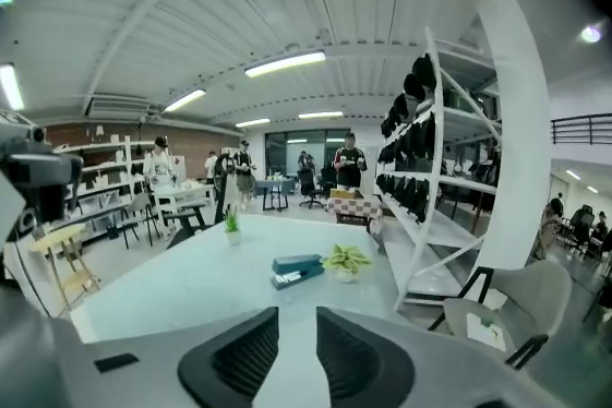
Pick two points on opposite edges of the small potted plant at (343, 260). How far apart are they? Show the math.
Real size ≈ 7.0 cm
Edges: (333, 250), (357, 274)
Size in the image = √((357 − 333)² + (274 − 250)²) = 34 px
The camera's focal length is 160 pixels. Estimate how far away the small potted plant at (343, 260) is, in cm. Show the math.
Distance = focal length × real size / size in the image = 160 × 7.0 / 34 = 32.9 cm
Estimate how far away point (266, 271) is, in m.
0.399
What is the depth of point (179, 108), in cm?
336.7
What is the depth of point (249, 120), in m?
5.081
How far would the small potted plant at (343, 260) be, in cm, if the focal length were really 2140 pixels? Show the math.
Distance = focal length × real size / size in the image = 2140 × 7.0 / 34 = 440.6 cm
